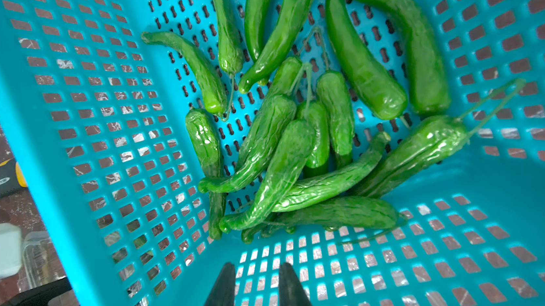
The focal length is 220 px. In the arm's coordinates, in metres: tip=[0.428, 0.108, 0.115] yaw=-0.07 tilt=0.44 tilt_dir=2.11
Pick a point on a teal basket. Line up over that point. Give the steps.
Teal basket: at (84, 126)
Going straight down, the gripper lands at: (280, 215)
Gap right in the image ≈ -0.119 m
Gap up in the image ≈ 0.059 m
Image right, in the arm's axes = (cos(yaw), sin(yaw)) = (cos(-0.07), sin(-0.07)) = (0.998, -0.070)
Image up, in the arm's axes = (-sin(yaw), cos(yaw)) = (0.070, 0.998)
Move = gap right · image right + gap up · image up = -0.119 · (0.998, -0.070) + 0.059 · (0.070, 0.998) = (-0.115, 0.067) m
New position = tip + move = (0.428, 0.108) + (-0.115, 0.067) = (0.313, 0.175) m
Length of the move = √((-0.115)² + 0.067²) = 0.133 m
Already lined up (within 0.02 m)? 0.133 ≥ 0.02, so no
